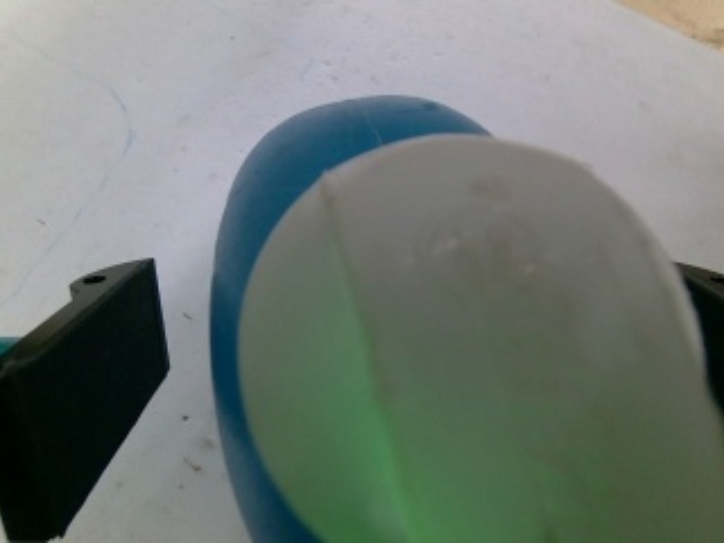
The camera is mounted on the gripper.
What's the camera depth reading for point (x=152, y=467)?
=> 0.206 m
Camera-wise, point (x=227, y=512) or point (x=566, y=114), which is closer?
=> point (x=227, y=512)
I need the actual distance from point (x=197, y=351) to point (x=718, y=154), not the on-screen one.
=> 0.276 m
What depth would a depth sensor at the camera report for point (x=21, y=234)?
=> 0.233 m
Tell me the distance between the camera and point (x=197, y=351).
=> 0.220 m
Distance, point (x=566, y=114) to point (x=21, y=234)?
=> 0.280 m
How far from point (x=152, y=467) is point (x=227, y=512)?
=> 0.037 m
